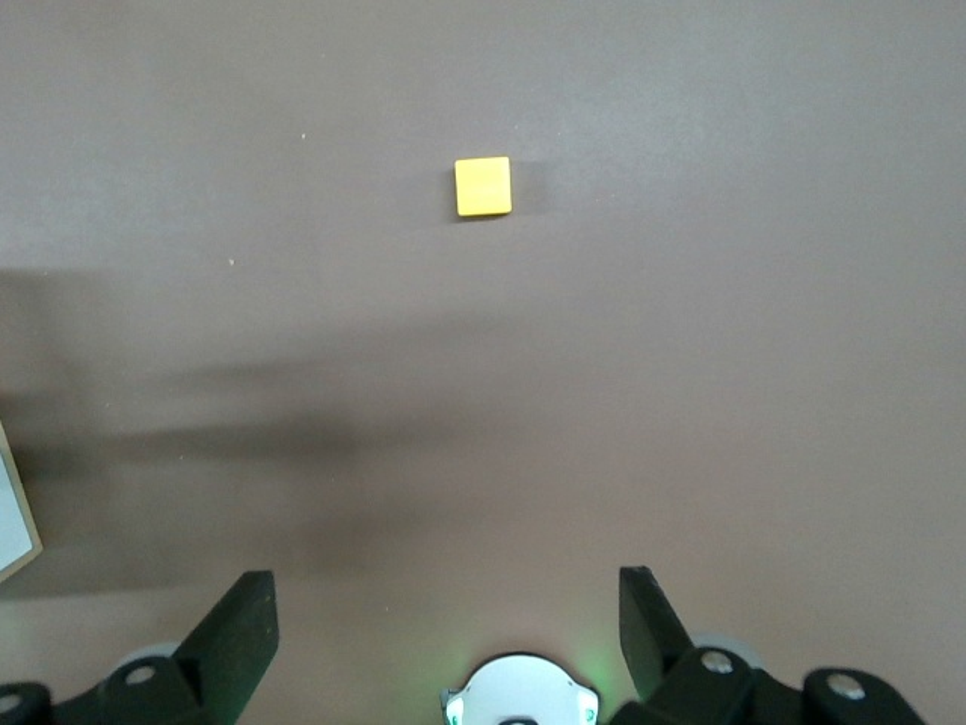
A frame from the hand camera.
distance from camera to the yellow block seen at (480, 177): 0.546 m.
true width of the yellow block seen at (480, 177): 0.050 m.
